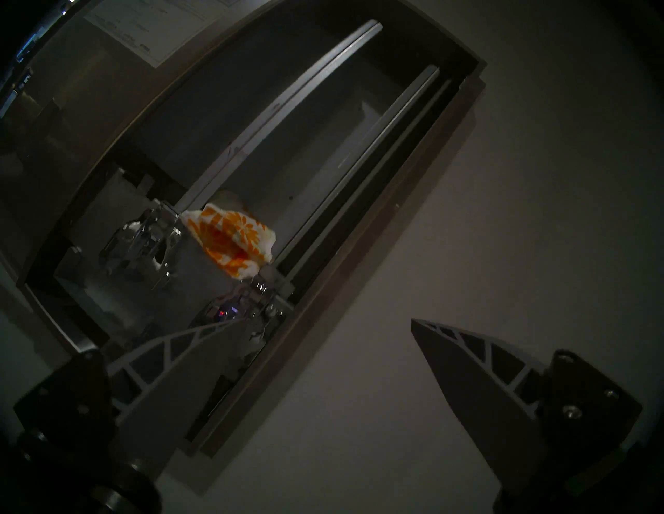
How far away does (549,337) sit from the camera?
0.372 m

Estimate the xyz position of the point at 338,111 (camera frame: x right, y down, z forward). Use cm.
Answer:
(1.9, -23.5, 39.8)

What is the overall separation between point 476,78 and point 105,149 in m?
0.496

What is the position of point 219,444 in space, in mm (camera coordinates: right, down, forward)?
(-132, 233, 275)

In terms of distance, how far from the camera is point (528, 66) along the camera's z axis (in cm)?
44.2

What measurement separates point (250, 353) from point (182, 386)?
0.633 ft

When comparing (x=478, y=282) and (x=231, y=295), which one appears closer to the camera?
(x=231, y=295)

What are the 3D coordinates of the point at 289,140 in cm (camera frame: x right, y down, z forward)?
(-5.9, -17.7, 37.9)

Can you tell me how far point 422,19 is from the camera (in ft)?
1.050

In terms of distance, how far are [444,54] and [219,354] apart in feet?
1.628

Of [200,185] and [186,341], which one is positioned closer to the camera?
[186,341]

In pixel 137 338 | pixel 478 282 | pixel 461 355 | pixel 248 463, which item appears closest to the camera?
pixel 461 355

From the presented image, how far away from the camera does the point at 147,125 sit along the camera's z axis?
26.1 cm

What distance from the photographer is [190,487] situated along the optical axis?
0.267 m

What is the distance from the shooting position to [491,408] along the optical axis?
0.199 feet

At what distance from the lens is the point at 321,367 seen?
1.022 ft

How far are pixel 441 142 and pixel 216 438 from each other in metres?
0.501

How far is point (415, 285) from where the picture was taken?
342 millimetres

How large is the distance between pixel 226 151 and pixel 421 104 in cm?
27.3

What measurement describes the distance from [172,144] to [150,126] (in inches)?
2.31

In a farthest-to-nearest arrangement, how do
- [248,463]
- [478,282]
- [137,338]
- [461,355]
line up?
[478,282], [248,463], [137,338], [461,355]

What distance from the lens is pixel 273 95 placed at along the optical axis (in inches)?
14.77

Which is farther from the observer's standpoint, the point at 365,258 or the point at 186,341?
the point at 365,258
